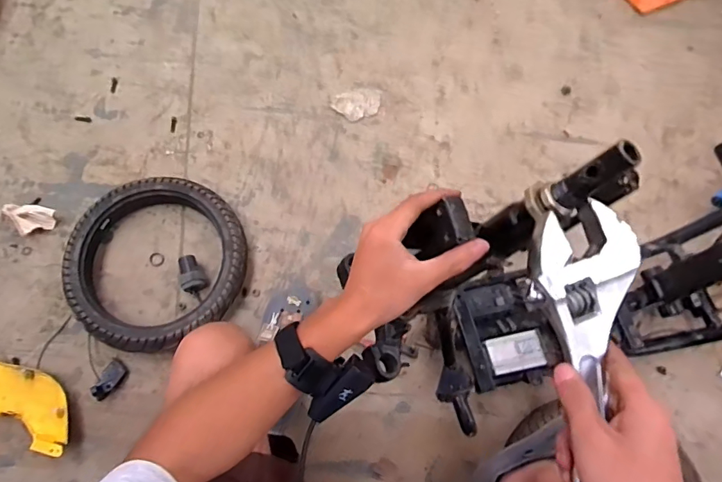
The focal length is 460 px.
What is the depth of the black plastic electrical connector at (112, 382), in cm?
87.9
